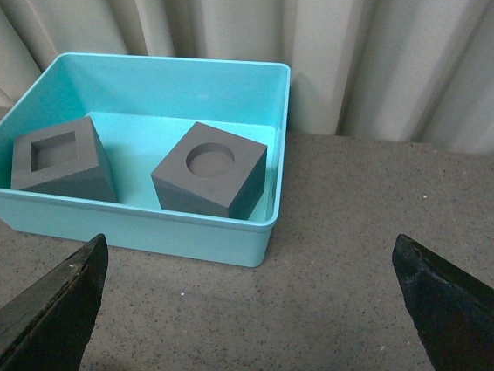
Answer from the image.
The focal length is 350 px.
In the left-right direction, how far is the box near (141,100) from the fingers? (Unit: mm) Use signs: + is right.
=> -118
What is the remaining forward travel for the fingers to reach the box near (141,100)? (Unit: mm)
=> 420
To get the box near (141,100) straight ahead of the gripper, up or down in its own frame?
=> down
